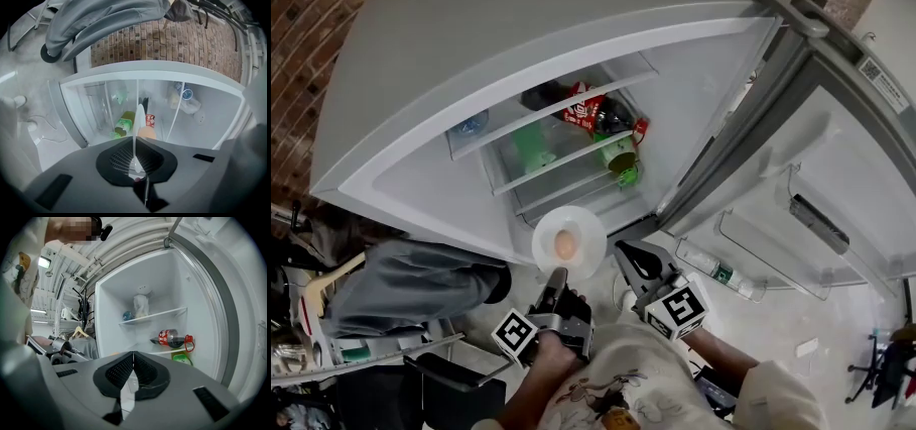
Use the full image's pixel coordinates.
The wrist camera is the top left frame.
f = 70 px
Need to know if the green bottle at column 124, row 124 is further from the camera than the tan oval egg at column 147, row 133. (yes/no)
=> Yes.
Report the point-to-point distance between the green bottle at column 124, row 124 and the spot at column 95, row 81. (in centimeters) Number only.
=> 35.2
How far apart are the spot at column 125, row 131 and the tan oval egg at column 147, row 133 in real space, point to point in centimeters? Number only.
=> 32.2
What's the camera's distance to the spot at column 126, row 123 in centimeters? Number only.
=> 45.6
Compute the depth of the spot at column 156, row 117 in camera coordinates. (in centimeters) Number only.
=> 64.2
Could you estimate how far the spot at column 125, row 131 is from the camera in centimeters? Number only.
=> 42.4
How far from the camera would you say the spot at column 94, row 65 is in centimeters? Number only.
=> 66.1
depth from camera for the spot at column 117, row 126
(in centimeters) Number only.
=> 42.8
